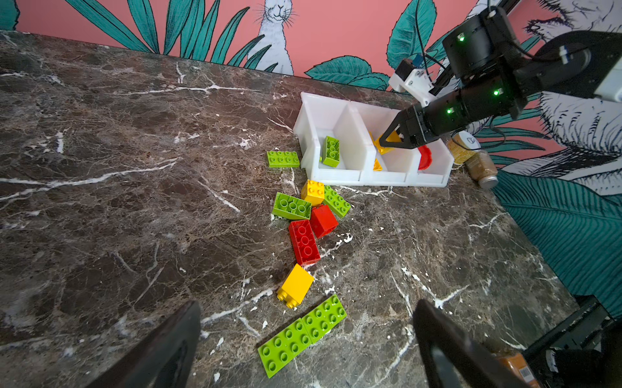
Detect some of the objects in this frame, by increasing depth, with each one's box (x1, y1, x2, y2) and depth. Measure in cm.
1. green toy brick: [258, 318, 312, 378], 26.7 cm
2. yellow toy brick: [277, 264, 315, 309], 29.7 cm
3. green toy brick: [302, 294, 347, 344], 30.8 cm
4. red toy brick: [289, 220, 320, 266], 34.3 cm
5. red toy brick: [310, 205, 338, 238], 36.2 cm
6. green toy brick: [271, 192, 312, 220], 36.8 cm
7. yellow toy brick: [301, 180, 325, 206], 37.6 cm
8. green toy brick: [323, 185, 351, 218], 41.6 cm
9. green toy brick: [267, 151, 300, 168], 42.5 cm
10. green toy brick: [322, 136, 340, 167], 45.9 cm
11. white divided box: [294, 92, 454, 187], 47.1 cm
12. glass jar: [465, 150, 498, 189], 63.0 cm

